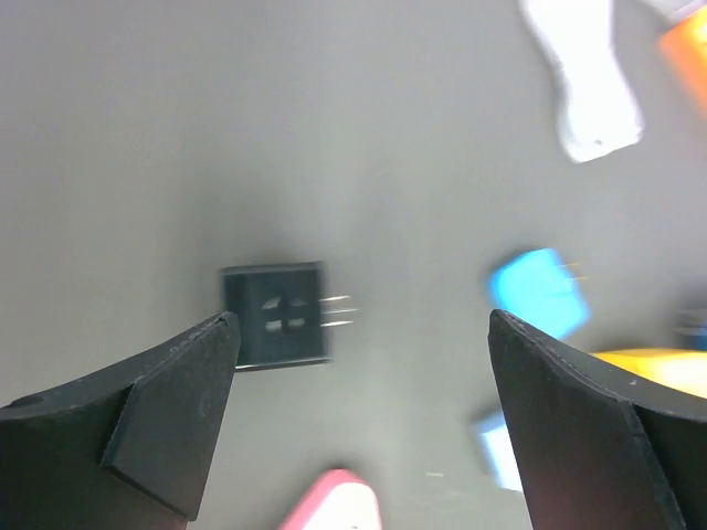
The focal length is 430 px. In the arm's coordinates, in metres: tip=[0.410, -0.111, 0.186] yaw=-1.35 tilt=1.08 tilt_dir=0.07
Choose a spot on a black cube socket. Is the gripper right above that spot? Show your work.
Black cube socket: pixel (276, 298)
Going straight down, the gripper lands at: (315, 333)
Offset right in the image ≈ -0.022 m
Offset up in the image ≈ 0.019 m
Image right, in the arm's axes = (cos(yaw), sin(yaw)) = (cos(-1.35), sin(-1.35)) = (0.219, -0.976)
Image up, in the arm's axes = (-sin(yaw), cos(yaw)) = (0.976, 0.219)
Move = offset right × image right + offset up × image up = -0.022 × (0.219, -0.976) + 0.019 × (0.976, 0.219) = (0.014, 0.026) m
Target = tip + move = (0.410, -0.111) + (0.014, 0.026) = (0.424, -0.085) m
Length of the move = √(0.014² + 0.026²) = 0.030 m
Lined up (within 0.02 m)? 0.030 ≥ 0.02, so no
